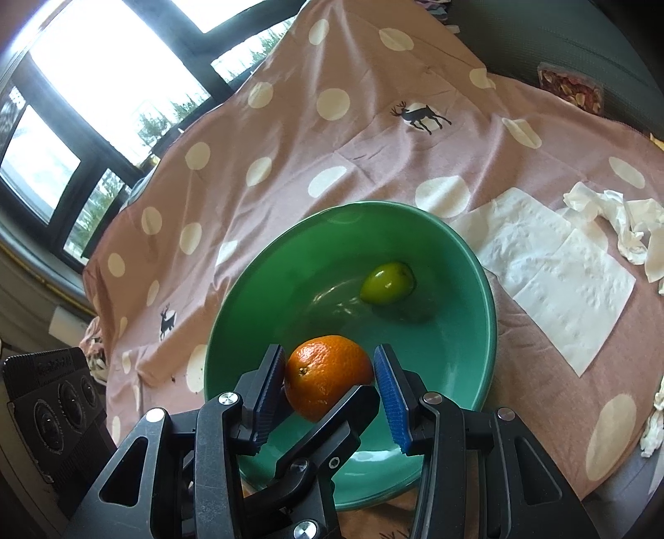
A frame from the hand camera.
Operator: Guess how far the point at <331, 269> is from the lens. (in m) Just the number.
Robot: 0.240
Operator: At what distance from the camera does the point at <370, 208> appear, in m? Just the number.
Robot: 0.181
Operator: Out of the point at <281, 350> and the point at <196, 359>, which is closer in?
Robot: point at <281, 350>
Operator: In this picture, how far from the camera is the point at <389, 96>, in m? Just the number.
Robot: 0.349
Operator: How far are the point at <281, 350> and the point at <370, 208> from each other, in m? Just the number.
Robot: 0.121
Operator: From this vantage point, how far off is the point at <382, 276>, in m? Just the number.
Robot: 0.199
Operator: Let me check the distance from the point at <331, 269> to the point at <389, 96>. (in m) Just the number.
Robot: 0.348
